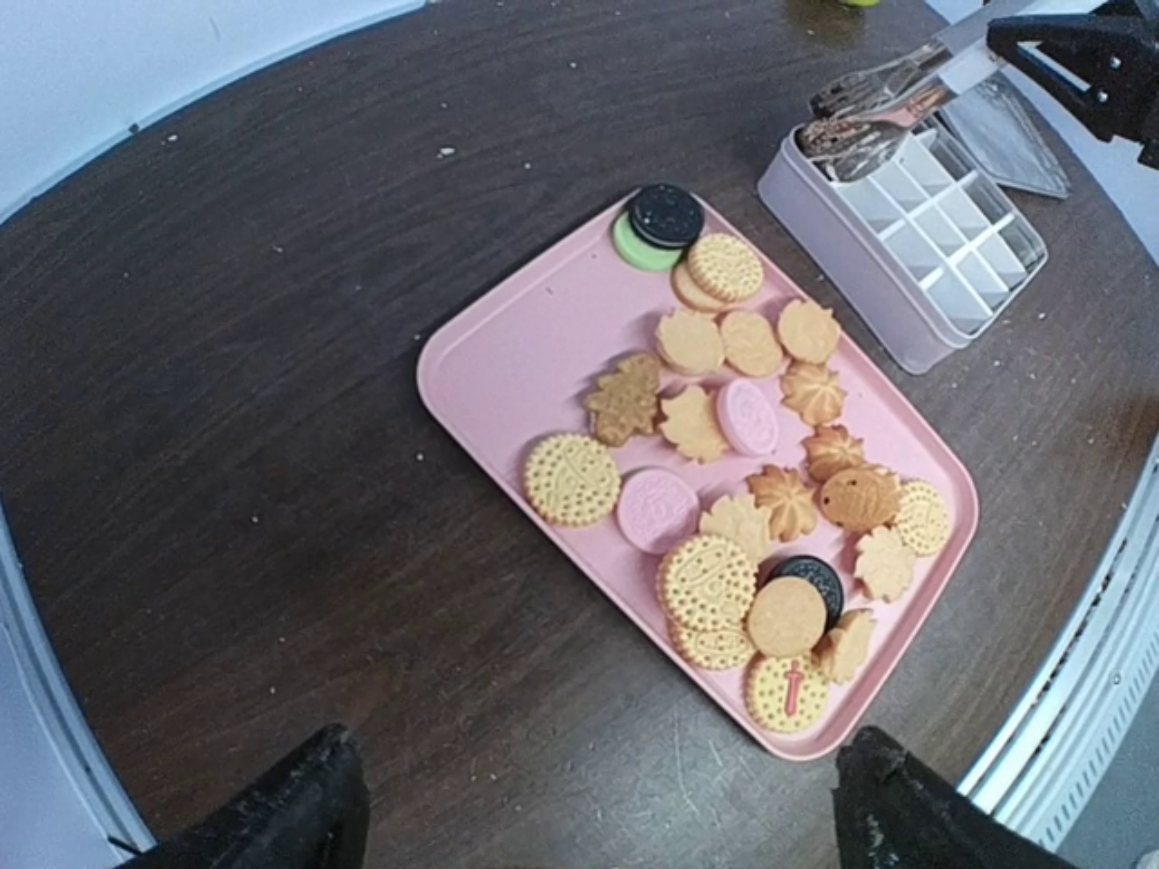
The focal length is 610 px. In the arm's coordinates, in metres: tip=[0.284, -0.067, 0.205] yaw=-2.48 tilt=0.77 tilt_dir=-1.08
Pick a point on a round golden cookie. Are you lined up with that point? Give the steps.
Round golden cookie: pixel (569, 471)
Spot straight below the gripper: (535, 693)
Offset right in the image: about 0.014 m
Offset up in the image: about 0.109 m
Image right, in the arm's axes = (cos(yaw), sin(yaw)) = (cos(-2.48), sin(-2.48)) = (-0.789, -0.614)
Image up, in the arm's axes = (-sin(yaw), cos(yaw)) = (0.614, -0.789)
Move = offset right * image right + offset up * image up = 0.014 * (-0.789, -0.614) + 0.109 * (0.614, -0.789) = (0.056, -0.095) m
New position = tip + move = (0.284, -0.067) + (0.056, -0.095) = (0.340, -0.162) m
Distance to move = sqrt(0.056^2 + (-0.095)^2) = 0.110 m
Lined up (within 0.02 m)? 0.110 >= 0.02, so no
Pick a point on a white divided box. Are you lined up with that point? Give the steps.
White divided box: pixel (924, 243)
Spot straight below the gripper: (535, 693)
Offset right in the image: about 0.239 m
Offset up in the image: about 0.264 m
Image right, in the arm's axes = (cos(yaw), sin(yaw)) = (cos(-2.48), sin(-2.48)) = (-0.789, -0.614)
Image up, in the arm's axes = (-sin(yaw), cos(yaw)) = (0.614, -0.789)
Move = offset right * image right + offset up * image up = 0.239 * (-0.789, -0.614) + 0.264 * (0.614, -0.789) = (-0.026, -0.355) m
New position = tip + move = (0.284, -0.067) + (-0.026, -0.355) = (0.258, -0.422) m
Distance to move = sqrt((-0.026)^2 + (-0.355)^2) = 0.356 m
Lined up (within 0.02 m)? 0.356 >= 0.02, so no
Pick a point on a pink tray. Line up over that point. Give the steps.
Pink tray: pixel (509, 370)
Spot straight below the gripper: (535, 693)
Offset right in the image: about -0.019 m
Offset up in the image: about 0.166 m
Image right, in the arm's axes = (cos(yaw), sin(yaw)) = (cos(-2.48), sin(-2.48)) = (-0.789, -0.614)
Image up, in the arm's axes = (-sin(yaw), cos(yaw)) = (0.614, -0.789)
Move = offset right * image right + offset up * image up = -0.019 * (-0.789, -0.614) + 0.166 * (0.614, -0.789) = (0.117, -0.119) m
New position = tip + move = (0.284, -0.067) + (0.117, -0.119) = (0.401, -0.186) m
Distance to move = sqrt(0.117^2 + (-0.119)^2) = 0.167 m
Lined up to begin with (within 0.02 m)? 0.167 >= 0.02, so no
